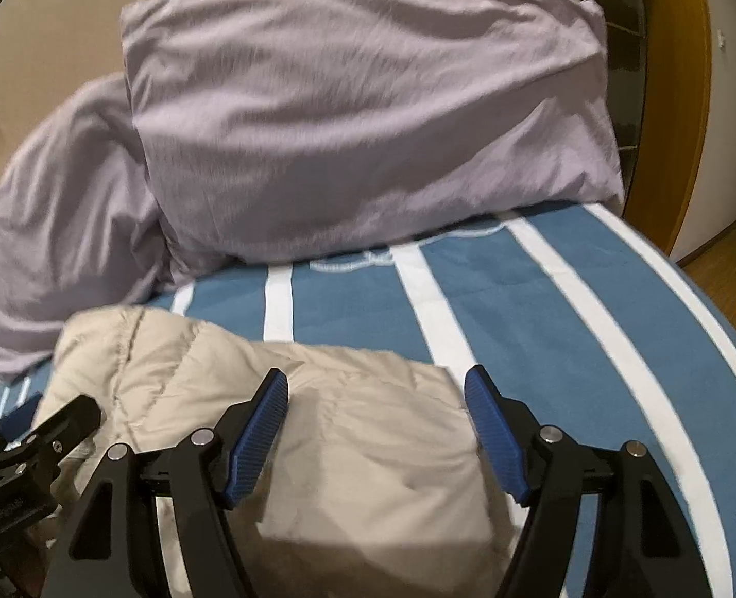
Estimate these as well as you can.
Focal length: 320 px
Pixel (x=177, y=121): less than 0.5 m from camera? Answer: Yes
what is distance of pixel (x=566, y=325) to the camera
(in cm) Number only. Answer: 21.3
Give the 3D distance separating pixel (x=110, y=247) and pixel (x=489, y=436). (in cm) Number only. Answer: 40.9
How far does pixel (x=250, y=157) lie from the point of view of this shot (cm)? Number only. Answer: 24.2
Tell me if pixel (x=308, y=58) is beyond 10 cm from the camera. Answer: Yes
